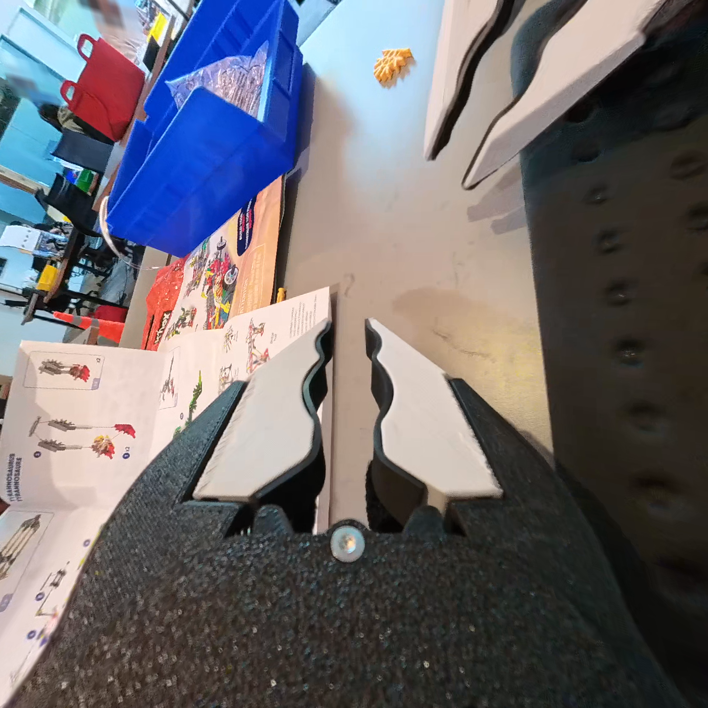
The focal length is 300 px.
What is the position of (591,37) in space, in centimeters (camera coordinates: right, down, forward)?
(7.6, -10.1, 9.5)

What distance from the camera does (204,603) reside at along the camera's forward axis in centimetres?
4.4

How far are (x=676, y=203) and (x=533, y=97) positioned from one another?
62mm

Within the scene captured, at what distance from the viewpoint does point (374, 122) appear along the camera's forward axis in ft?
0.836

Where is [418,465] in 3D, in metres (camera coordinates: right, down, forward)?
(0.015, 0.026, 0.069)

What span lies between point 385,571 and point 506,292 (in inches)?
5.57

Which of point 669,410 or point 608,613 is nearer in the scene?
point 608,613

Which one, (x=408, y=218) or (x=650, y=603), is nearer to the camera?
(x=650, y=603)

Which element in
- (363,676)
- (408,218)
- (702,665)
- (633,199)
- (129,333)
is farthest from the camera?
(129,333)

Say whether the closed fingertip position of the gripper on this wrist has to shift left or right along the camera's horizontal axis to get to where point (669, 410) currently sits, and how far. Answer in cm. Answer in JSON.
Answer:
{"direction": "right", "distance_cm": 9.7}

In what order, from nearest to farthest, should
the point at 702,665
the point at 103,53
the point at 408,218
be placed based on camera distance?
the point at 702,665 → the point at 408,218 → the point at 103,53

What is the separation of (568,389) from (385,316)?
110 mm

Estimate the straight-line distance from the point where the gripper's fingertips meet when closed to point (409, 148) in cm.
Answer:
15.7

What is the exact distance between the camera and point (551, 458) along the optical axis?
122mm

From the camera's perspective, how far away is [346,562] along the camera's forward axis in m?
0.050

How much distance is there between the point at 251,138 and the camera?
0.925 feet

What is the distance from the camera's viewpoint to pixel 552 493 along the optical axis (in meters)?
0.063

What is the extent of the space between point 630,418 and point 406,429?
7.8cm

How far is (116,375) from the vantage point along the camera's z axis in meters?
0.355

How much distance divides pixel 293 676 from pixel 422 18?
0.391m

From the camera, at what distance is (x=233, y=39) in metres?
0.365

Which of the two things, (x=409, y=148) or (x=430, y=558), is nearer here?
(x=430, y=558)

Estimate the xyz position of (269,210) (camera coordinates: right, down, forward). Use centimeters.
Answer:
(-8.3, -14.2, 29.3)

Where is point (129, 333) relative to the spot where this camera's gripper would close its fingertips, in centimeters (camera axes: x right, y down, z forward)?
(-41.9, -2.3, 40.3)

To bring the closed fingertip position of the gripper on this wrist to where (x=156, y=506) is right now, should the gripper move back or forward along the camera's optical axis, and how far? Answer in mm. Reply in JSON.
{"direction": "back", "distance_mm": 91}

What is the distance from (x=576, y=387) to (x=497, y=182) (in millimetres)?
125

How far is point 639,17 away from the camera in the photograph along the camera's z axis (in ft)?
0.287
